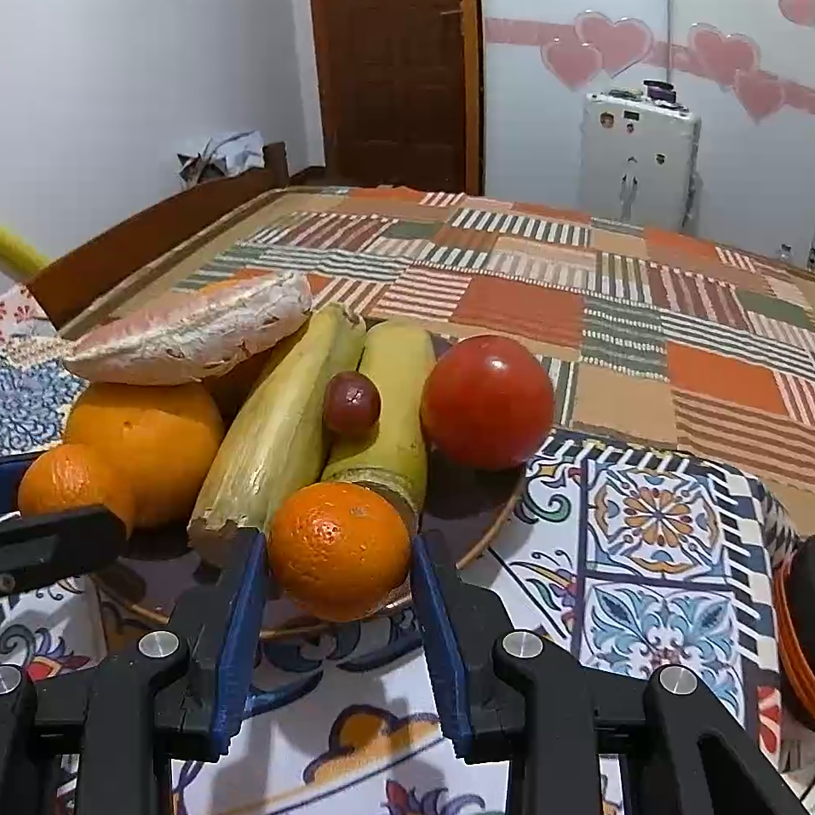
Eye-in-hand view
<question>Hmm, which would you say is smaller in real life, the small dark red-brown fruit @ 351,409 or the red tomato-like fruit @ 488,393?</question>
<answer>the small dark red-brown fruit</answer>
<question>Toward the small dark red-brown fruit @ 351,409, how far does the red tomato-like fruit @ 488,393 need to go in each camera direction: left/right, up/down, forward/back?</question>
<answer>45mm left; 5mm down; 4mm forward</answer>
